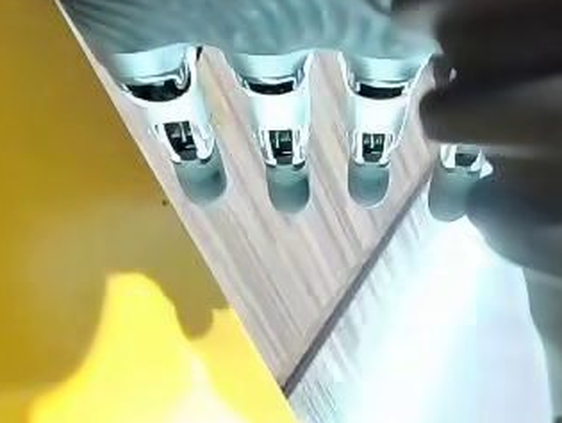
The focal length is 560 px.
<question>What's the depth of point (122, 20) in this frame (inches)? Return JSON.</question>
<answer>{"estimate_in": 4.9}</answer>
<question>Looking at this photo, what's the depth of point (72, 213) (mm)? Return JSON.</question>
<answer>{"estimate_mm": 110}</answer>
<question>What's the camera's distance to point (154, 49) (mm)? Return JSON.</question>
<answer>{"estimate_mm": 136}</answer>
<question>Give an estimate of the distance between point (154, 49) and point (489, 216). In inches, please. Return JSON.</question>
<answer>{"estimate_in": 3.5}</answer>
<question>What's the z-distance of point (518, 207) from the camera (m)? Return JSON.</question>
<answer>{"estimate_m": 0.071}</answer>
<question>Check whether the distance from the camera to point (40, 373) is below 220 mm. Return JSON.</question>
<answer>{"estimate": true}</answer>
